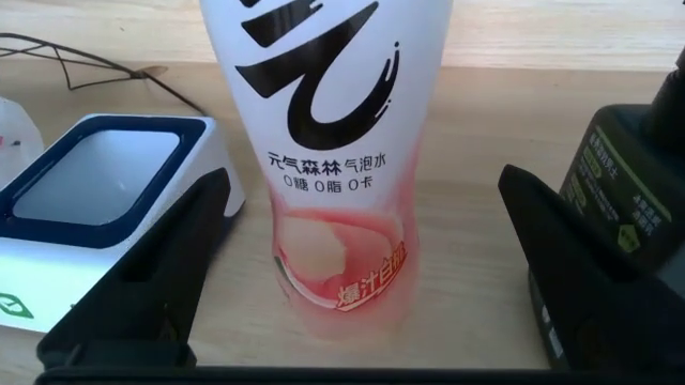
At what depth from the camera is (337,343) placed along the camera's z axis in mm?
170

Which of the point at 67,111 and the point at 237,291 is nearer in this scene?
the point at 237,291

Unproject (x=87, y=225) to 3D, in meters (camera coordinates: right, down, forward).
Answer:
(-0.112, 0.014, 0.154)

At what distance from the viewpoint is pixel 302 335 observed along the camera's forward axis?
0.573ft

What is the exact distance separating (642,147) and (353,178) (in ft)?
0.289

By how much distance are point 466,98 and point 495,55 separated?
8.6 cm

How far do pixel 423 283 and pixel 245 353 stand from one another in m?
0.099

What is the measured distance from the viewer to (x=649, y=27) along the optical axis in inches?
13.42

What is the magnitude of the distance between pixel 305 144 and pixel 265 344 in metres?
0.124

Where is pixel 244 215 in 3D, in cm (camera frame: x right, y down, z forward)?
(-6.6, 1.5, 24.2)

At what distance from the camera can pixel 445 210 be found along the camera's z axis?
0.234m

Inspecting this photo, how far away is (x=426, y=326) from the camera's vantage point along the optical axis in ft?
0.571

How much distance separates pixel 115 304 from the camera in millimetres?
69

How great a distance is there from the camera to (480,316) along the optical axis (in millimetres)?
177

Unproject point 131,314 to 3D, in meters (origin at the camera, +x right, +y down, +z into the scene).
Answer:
(-0.041, 0.024, 0.067)

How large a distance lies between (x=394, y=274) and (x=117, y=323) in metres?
0.092

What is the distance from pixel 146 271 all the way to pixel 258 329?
0.365 feet

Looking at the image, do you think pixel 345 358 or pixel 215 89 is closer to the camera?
pixel 345 358

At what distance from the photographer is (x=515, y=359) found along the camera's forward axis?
0.160 metres

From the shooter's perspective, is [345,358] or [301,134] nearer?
[301,134]

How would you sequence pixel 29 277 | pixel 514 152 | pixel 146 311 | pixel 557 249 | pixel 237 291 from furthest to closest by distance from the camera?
pixel 514 152
pixel 237 291
pixel 29 277
pixel 557 249
pixel 146 311

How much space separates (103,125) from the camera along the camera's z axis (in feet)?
0.676

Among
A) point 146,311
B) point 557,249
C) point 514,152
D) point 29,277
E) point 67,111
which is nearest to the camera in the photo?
point 146,311
